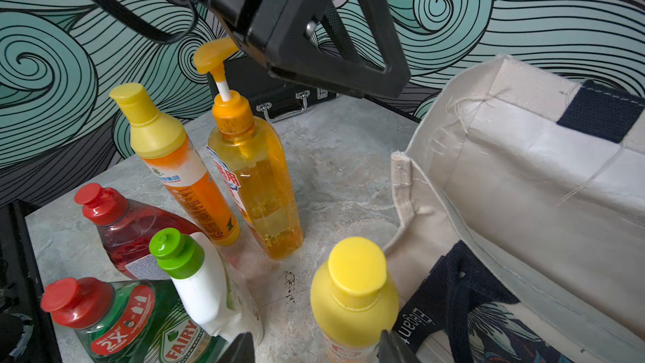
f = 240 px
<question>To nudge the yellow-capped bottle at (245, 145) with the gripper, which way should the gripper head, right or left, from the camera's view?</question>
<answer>left</answer>
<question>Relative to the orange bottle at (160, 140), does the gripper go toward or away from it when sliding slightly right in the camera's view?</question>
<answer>away from</answer>
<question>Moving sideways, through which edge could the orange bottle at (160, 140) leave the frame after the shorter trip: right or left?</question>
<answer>left</answer>
